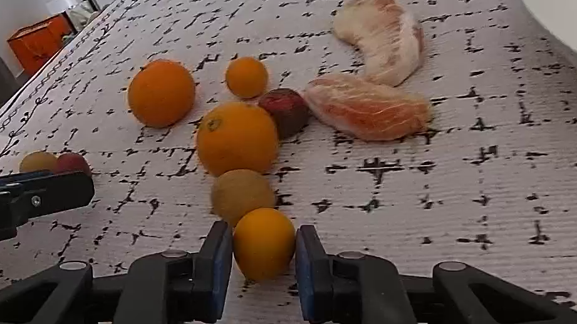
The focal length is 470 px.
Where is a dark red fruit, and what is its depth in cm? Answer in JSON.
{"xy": [284, 109], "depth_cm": 22.7}
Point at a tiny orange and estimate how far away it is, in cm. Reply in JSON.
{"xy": [246, 77], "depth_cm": 26.3}
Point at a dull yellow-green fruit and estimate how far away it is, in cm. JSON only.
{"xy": [239, 194], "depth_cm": 18.3}
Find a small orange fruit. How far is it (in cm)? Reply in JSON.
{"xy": [262, 243], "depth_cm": 12.7}
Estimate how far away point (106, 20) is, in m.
0.51
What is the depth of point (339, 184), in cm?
19.7
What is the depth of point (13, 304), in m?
0.07
